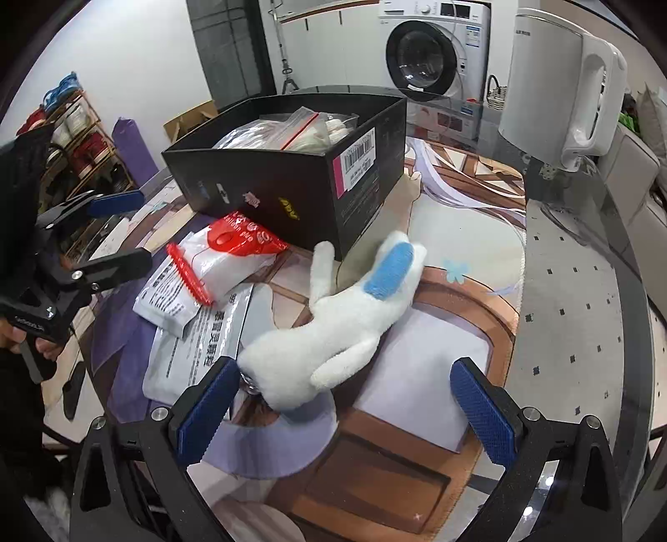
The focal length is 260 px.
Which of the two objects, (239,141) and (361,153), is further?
(239,141)

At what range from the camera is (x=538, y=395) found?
0.463 metres

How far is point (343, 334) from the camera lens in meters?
0.116

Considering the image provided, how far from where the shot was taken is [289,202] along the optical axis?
0.137 metres

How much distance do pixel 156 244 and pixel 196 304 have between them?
0.117m

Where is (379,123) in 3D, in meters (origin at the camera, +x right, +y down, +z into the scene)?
(0.020, -0.100, 0.131)

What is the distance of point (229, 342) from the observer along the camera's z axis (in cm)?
13.4

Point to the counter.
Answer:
[584, 299]

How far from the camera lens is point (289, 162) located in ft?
0.365

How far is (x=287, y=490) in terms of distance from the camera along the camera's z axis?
9.1 centimetres

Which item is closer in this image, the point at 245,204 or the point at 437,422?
the point at 437,422

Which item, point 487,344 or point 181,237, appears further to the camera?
point 181,237

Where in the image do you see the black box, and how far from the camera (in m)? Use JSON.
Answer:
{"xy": [300, 187], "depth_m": 0.123}

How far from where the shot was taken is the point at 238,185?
14.7 centimetres

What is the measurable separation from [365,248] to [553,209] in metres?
1.150

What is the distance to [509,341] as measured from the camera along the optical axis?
121 millimetres

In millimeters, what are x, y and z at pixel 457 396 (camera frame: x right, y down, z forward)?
(51, 49, 101)

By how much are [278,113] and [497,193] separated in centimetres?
22.9

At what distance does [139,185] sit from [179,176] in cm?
119.9
